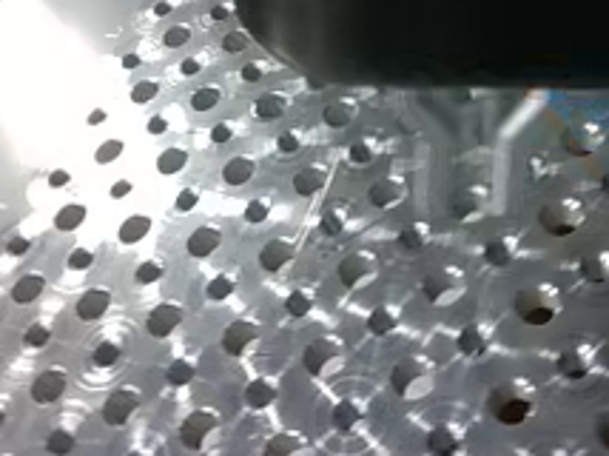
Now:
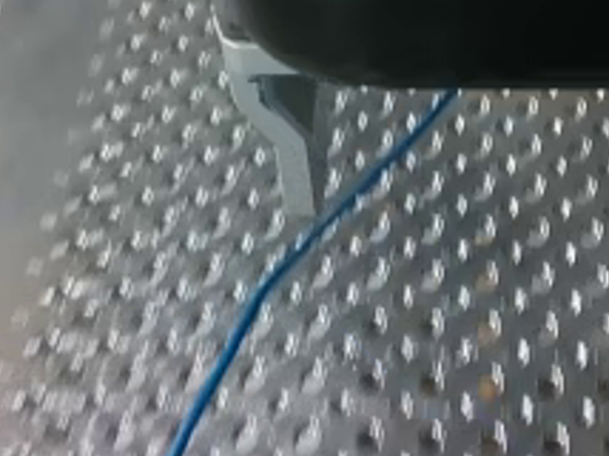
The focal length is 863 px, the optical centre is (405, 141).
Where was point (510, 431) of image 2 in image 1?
out of view
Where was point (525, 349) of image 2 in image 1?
out of view
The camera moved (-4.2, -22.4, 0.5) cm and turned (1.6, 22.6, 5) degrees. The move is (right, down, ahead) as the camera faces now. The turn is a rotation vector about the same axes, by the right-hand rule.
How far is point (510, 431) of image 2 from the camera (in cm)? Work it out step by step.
Match in image 1: out of view, so can't triangulate
Estimated depth ≈ 28.2 cm
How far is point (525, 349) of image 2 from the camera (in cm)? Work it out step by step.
Match in image 1: out of view, so can't triangulate
Estimated depth ≈ 29.9 cm
